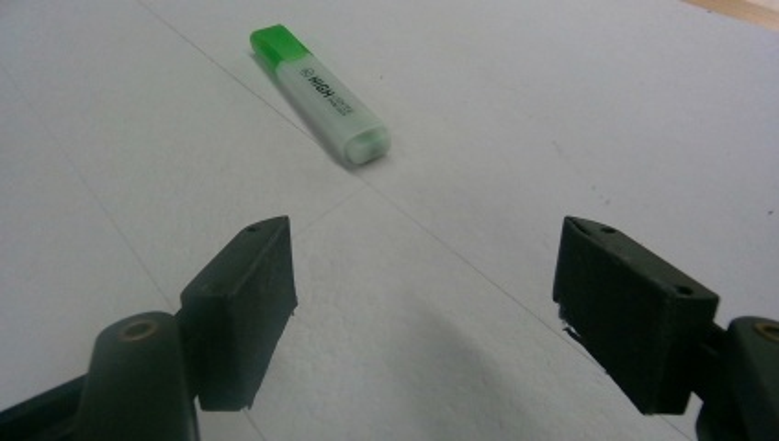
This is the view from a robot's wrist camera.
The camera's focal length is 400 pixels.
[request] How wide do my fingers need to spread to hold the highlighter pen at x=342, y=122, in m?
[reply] 0.024 m
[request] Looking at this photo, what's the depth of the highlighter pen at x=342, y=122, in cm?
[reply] 18.7 cm
